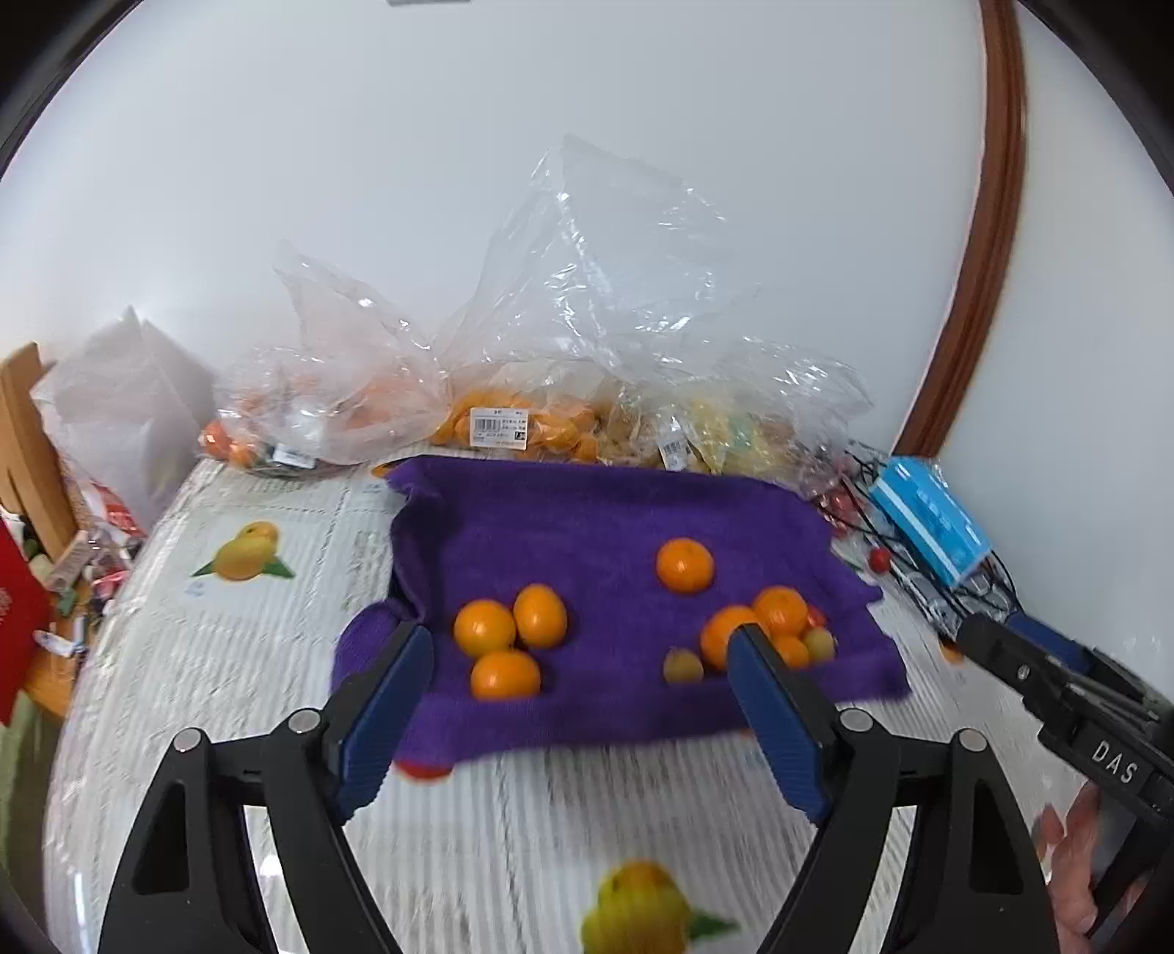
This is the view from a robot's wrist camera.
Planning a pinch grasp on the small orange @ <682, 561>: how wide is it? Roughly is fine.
about 4 cm

